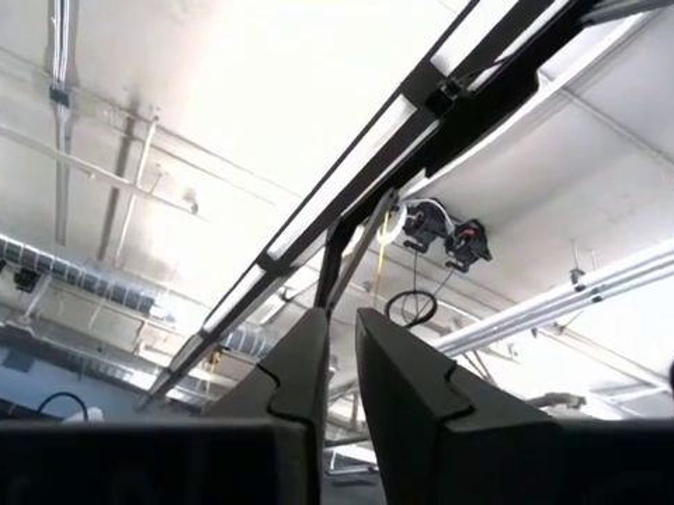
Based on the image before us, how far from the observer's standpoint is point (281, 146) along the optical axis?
2568mm

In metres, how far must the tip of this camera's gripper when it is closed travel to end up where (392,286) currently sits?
3.37

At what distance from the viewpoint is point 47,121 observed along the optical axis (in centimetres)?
272.8

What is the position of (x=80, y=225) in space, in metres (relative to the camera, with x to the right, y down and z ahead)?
(-2.090, -0.223, 3.544)

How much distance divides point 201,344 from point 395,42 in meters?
2.31

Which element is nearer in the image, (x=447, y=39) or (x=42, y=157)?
(x=447, y=39)

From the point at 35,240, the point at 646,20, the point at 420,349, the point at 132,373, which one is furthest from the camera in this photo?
the point at 132,373

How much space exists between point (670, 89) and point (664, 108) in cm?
9.7

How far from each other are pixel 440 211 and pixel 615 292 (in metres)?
1.09

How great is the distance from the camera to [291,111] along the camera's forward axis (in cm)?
236.7

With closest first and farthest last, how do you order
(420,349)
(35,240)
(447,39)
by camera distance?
(420,349), (447,39), (35,240)

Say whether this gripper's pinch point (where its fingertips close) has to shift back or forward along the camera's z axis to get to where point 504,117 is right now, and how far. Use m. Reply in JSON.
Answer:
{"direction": "forward", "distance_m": 0.644}

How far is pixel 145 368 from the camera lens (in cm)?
452.8

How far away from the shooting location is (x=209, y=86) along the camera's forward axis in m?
2.34

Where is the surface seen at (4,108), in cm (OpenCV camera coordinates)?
(-210.1, -91.2, 270.7)

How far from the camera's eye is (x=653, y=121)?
6.913 ft

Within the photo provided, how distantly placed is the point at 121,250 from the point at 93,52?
6.034 feet

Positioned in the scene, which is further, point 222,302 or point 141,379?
point 141,379

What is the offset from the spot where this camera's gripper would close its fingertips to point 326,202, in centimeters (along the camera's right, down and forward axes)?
(-4.7, -21.3, 166.5)

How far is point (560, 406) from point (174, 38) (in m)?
3.54

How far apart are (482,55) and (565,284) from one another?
7.609ft

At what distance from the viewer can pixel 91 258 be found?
12.624 feet

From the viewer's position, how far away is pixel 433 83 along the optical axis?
50.64 inches

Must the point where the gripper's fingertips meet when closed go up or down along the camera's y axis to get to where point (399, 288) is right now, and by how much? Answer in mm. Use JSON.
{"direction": "down", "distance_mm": 249}

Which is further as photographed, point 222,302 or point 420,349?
point 222,302

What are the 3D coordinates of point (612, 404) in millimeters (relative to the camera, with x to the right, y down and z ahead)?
(2270, 1261, 3888)

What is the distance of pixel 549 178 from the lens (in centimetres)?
245.4
